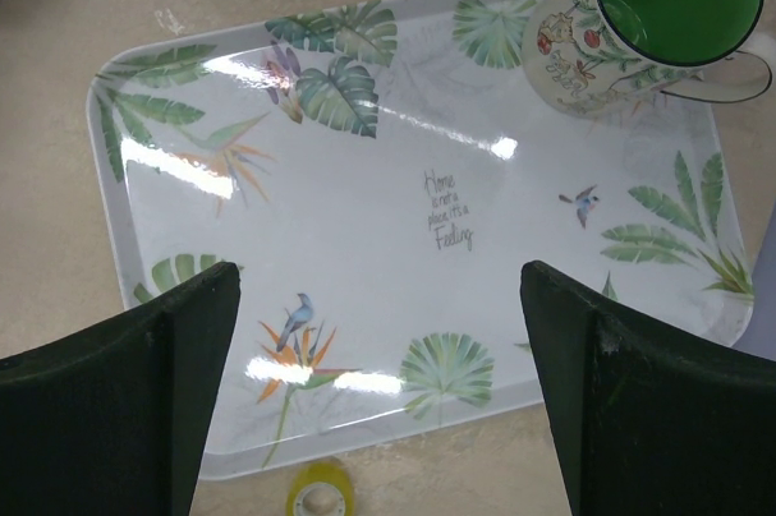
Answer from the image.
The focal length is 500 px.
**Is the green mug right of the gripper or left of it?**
Right

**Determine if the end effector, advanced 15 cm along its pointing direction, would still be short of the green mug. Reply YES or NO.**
YES

